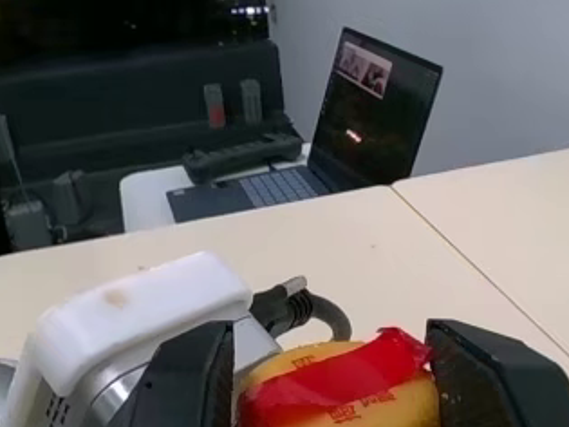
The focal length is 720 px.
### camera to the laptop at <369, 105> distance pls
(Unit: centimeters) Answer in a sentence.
The distance between the lens and the laptop at <369, 105> is 104.0 cm.

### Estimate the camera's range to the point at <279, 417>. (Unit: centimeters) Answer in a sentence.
The camera sees the point at <279, 417> at a depth of 9.2 cm.

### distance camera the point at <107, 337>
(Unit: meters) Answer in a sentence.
The point at <107, 337> is at a depth of 0.121 m.

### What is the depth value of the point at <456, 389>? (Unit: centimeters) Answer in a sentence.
Measured from the camera, the point at <456, 389> is 8.4 cm away.

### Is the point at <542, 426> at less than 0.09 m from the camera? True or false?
true

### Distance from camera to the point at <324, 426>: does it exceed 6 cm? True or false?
true

